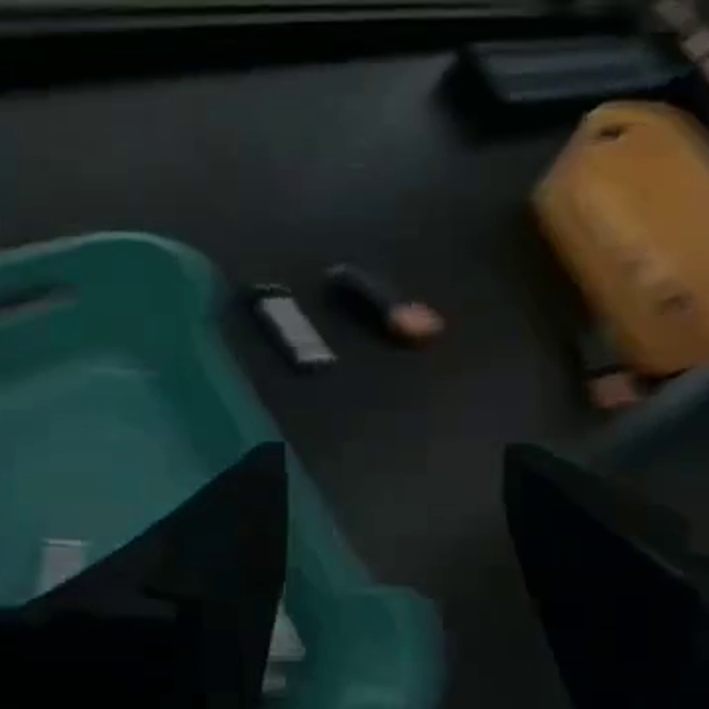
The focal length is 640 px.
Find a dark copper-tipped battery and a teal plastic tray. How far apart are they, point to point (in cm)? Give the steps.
Dark copper-tipped battery: at (404, 318), depth ≈ 28.9 cm
Teal plastic tray: at (24, 404), depth ≈ 20.9 cm
Offset across the image ≈ 13.7 cm
Depth offset = 28.9 - 20.9 = 8.0 cm
Distance = √(offset across the image² + depth offset²) = √(13.7² + 8.0²) = 15.9 cm
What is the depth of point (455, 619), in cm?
24.1
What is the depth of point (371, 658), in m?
0.179
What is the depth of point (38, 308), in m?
0.189
